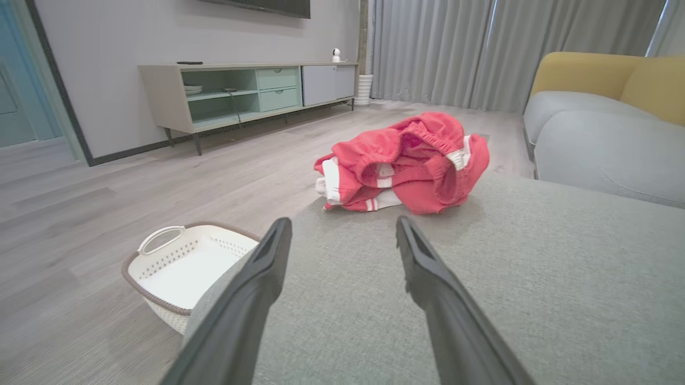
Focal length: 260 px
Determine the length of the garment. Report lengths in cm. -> 21.4
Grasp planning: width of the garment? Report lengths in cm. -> 12.4
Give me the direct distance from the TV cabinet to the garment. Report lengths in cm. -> 181.3
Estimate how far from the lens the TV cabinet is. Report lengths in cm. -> 178.2
